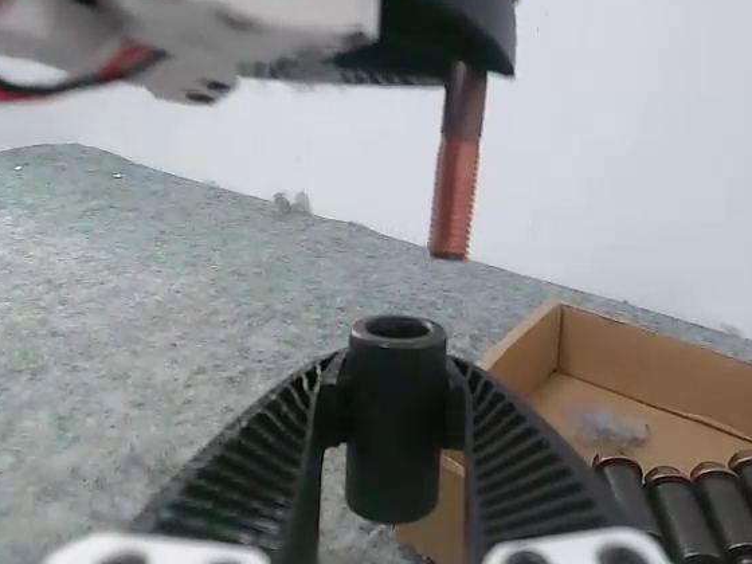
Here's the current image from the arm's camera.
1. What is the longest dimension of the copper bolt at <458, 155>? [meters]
Around 0.040 meters.
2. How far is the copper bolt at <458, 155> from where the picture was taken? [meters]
Around 0.129 meters.
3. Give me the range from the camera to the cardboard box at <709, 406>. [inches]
Around 11.3 inches.
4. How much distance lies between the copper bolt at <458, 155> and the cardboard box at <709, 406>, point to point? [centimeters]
Around 22.3 centimeters.
